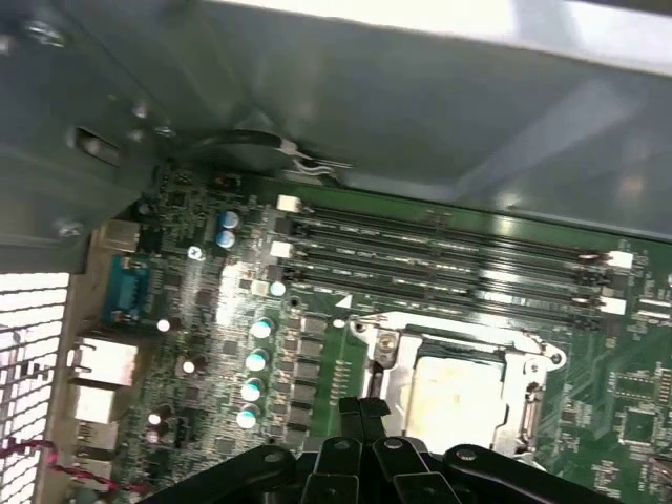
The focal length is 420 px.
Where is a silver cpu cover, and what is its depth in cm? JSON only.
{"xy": [458, 382], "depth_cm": 18.8}
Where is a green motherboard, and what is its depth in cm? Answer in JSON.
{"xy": [255, 272], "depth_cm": 19.6}
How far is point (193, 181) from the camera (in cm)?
19.7
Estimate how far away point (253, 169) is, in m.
0.190
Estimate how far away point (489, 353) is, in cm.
19.2
